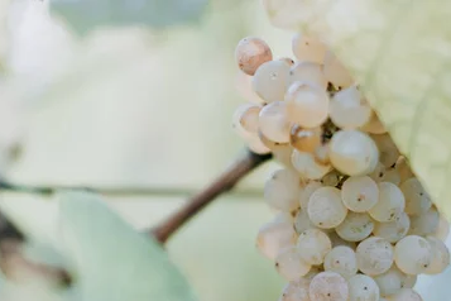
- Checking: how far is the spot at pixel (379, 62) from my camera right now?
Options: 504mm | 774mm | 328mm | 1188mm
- 328mm
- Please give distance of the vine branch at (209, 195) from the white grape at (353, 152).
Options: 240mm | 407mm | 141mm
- 141mm
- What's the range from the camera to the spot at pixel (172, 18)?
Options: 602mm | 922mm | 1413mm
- 602mm
